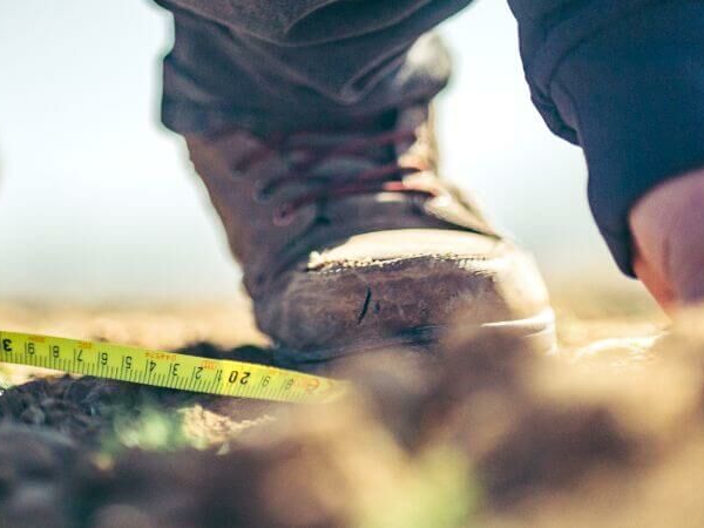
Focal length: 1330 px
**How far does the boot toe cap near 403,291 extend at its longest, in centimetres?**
Somewhere around 11.0cm.

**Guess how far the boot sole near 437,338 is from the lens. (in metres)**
About 0.509m from the camera.

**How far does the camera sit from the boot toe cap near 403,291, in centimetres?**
About 51.1cm from the camera.

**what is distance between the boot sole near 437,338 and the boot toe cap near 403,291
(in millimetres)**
About 22mm, straight-line.

